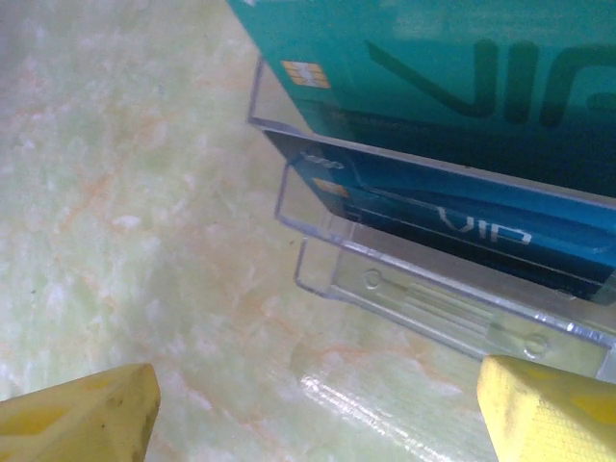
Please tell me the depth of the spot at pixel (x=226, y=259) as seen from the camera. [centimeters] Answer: approximately 20.0 centimeters
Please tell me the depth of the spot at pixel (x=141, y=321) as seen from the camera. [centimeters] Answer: approximately 23.9 centimeters
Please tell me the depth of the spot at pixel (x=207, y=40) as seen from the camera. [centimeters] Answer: approximately 21.0 centimeters
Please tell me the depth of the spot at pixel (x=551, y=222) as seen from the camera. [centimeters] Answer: approximately 8.3 centimeters
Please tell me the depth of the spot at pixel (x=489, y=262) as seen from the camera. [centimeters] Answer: approximately 12.9 centimeters
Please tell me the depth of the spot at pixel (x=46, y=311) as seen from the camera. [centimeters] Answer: approximately 30.4 centimeters
